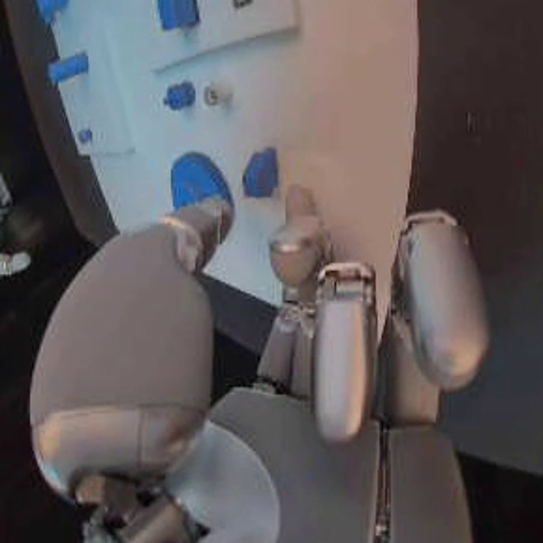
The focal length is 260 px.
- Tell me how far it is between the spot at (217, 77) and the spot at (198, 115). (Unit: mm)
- 30 millimeters
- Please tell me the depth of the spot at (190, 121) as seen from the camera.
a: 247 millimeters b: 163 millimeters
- b
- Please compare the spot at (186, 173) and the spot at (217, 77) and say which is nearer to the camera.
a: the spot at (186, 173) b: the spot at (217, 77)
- b
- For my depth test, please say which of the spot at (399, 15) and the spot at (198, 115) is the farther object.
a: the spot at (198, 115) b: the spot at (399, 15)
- a
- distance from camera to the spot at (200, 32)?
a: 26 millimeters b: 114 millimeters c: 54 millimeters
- b
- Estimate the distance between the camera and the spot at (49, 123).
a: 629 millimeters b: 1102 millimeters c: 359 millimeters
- c
